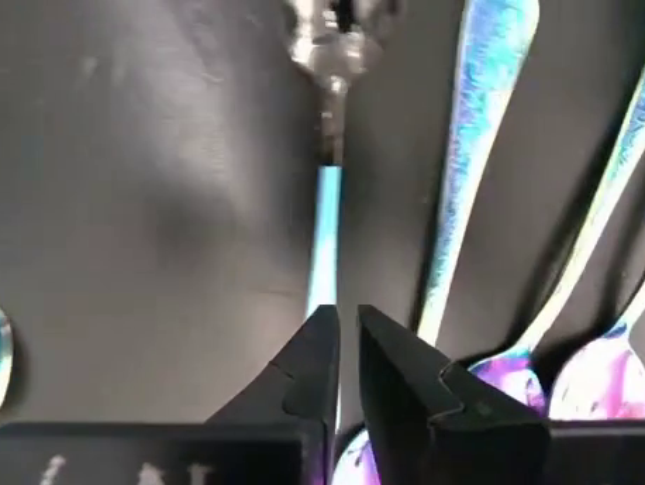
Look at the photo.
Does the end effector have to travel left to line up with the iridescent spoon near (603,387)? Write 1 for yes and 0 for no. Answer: 0
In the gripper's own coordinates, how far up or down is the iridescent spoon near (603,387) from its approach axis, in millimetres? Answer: 44 mm down.
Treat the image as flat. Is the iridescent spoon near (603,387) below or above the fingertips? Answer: Below.
